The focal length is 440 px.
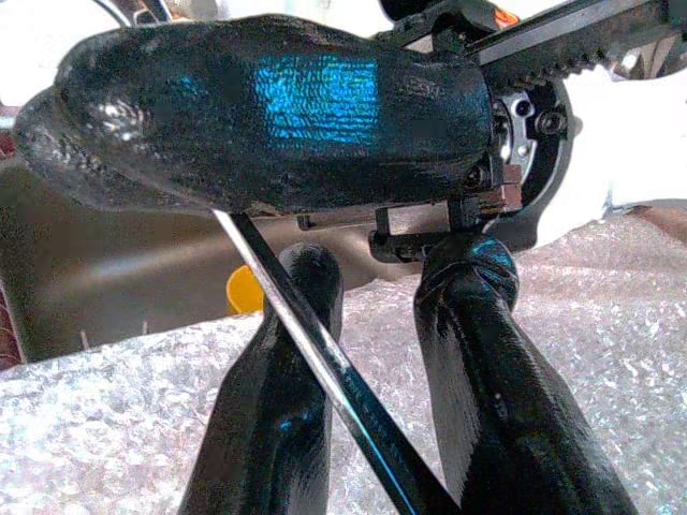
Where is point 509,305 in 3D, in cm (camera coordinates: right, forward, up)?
(3.4, 9.0, -1.0)

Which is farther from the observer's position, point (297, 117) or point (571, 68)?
point (571, 68)

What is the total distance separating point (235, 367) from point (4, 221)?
1.286ft

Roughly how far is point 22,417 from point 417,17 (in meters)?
0.15

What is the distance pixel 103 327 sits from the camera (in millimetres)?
409

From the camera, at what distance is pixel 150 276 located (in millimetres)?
471

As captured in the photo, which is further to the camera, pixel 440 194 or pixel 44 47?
pixel 44 47

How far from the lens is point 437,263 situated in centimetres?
9.4

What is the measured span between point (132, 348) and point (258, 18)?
0.364 feet

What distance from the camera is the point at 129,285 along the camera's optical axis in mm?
454

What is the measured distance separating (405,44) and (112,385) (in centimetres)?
12.9

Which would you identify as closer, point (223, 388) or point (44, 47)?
point (223, 388)

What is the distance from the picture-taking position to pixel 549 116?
0.12 metres

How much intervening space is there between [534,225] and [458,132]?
0.07 m

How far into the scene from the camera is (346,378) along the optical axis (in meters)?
0.07

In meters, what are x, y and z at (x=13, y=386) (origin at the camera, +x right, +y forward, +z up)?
(-0.096, 0.124, -0.038)

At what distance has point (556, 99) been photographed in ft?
0.39

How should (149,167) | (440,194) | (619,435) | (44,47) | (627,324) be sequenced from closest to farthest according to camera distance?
(149,167)
(440,194)
(619,435)
(627,324)
(44,47)

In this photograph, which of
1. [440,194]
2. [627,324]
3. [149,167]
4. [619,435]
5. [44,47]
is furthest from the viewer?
[44,47]

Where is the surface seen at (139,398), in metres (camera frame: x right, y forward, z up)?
(-0.064, 0.133, -0.044)

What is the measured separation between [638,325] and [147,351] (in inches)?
7.99

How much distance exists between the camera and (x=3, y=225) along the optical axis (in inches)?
13.89

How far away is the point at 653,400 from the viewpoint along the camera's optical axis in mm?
176
